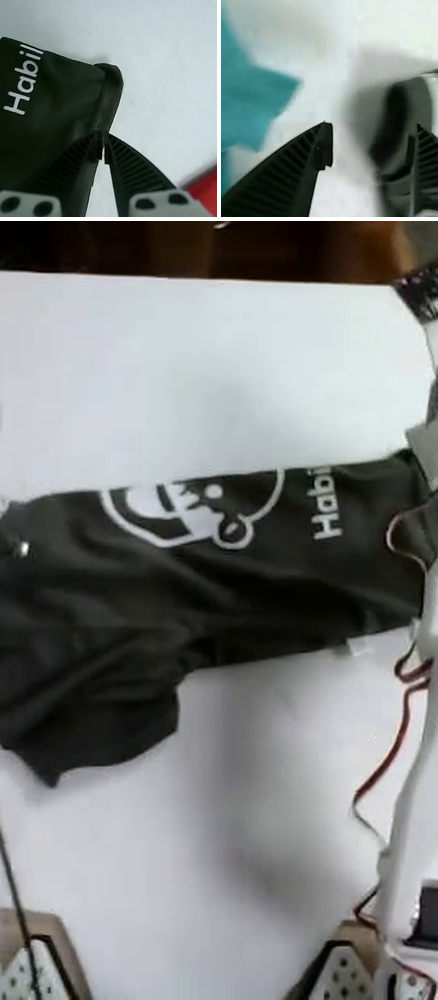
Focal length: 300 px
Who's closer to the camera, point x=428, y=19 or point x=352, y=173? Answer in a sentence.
Weighing point x=428, y=19 against point x=352, y=173 for camera distance, the nearer is point x=428, y=19.
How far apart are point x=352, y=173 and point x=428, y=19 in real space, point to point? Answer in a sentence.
The Euclidean distance from point x=352, y=173 to point x=428, y=19 measures 4.3 inches.
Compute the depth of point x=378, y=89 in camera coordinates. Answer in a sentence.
The range from the camera to point x=378, y=89 is 7.2 inches.
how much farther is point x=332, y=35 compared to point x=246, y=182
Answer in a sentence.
Depth-wise, point x=332, y=35 exceeds point x=246, y=182 by 3.0 inches.
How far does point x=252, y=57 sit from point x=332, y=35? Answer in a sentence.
The segment joining point x=332, y=35 and point x=252, y=57 has a length of 2.0 inches.
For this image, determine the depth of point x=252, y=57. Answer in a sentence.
The z-distance from the camera to point x=252, y=57 is 7.2 inches.
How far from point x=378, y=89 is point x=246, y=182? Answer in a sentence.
The 3D distance between point x=246, y=182 and point x=378, y=89 comes to 4.2 inches.
